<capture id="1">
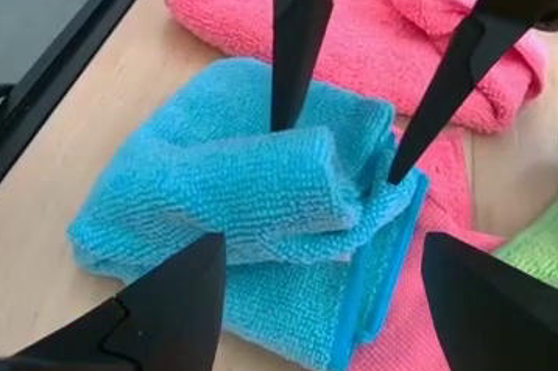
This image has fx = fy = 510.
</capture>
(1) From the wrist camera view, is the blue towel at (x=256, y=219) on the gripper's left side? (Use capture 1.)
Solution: yep
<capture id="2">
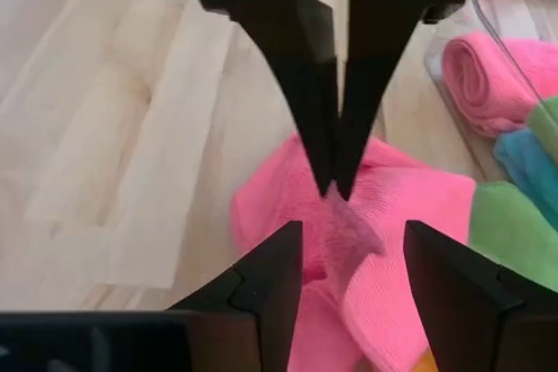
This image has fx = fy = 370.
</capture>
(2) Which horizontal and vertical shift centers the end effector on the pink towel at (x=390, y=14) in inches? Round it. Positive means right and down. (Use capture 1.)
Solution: (2, -1)
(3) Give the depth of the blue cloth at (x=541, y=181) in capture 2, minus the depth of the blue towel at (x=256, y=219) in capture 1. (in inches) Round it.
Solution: 5
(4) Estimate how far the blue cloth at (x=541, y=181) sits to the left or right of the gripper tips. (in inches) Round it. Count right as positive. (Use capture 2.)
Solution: 6
